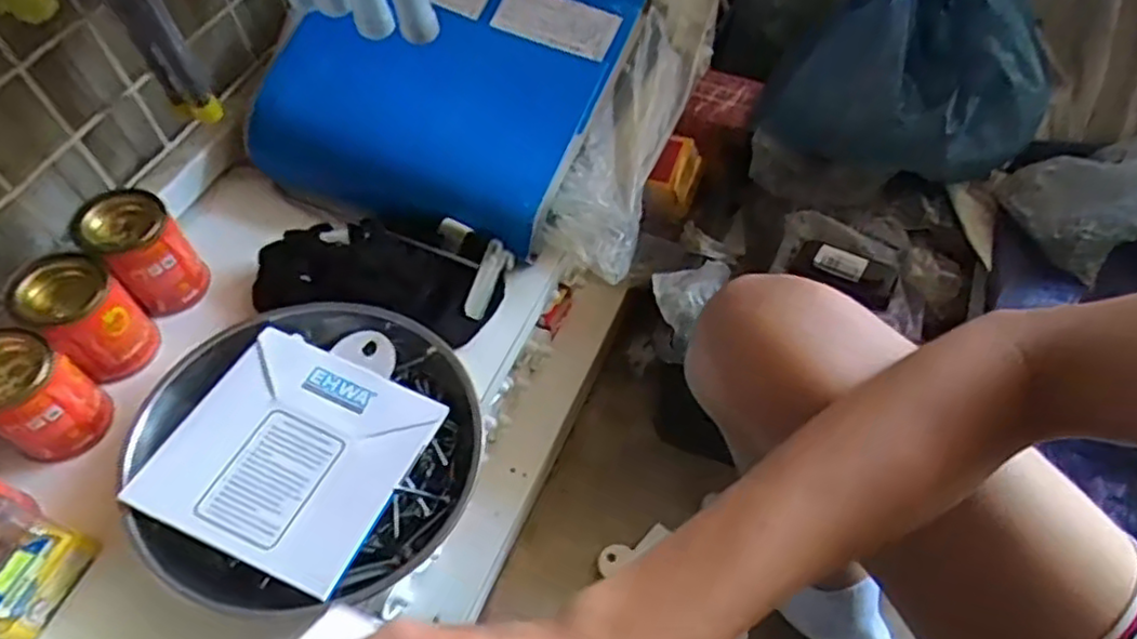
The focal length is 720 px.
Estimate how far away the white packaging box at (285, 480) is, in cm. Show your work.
Edges: (119, 498), (448, 409)
Real size ≈ 20.2 cm
Apparent size = √((448 − 119)² + (498 − 409)²) = 341 px
Depth = focal length × real size / apparent size = 720 × 20.2 / 341 = 42.7 cm
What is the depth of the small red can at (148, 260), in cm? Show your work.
Edges: (93, 197), (200, 300)
Real size ≈ 9.9 cm
Apparent size = √((200 − 93)² + (300 − 197)²) = 149 px
Depth = focal length × real size / apparent size = 720 × 9.9 / 149 = 47.8 cm
